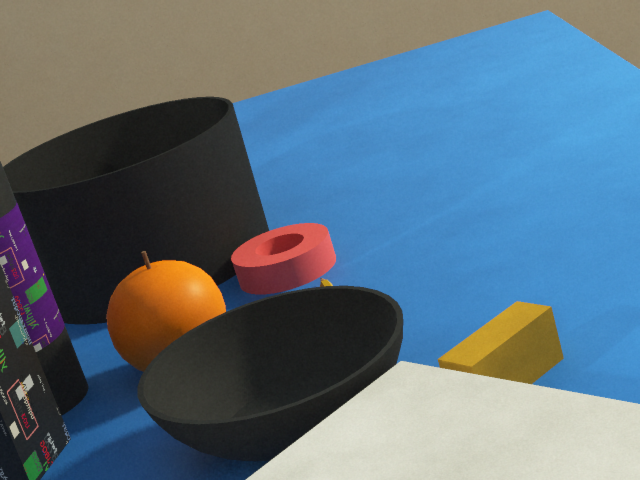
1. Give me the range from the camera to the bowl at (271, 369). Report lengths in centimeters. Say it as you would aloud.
sixty-three centimetres
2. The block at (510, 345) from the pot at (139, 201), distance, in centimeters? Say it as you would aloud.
twenty-nine centimetres
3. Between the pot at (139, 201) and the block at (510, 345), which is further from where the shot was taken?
the pot
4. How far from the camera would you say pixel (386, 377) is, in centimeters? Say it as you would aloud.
fifty-two centimetres
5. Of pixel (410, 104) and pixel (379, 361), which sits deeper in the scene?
pixel (410, 104)
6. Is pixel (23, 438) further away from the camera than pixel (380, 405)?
yes
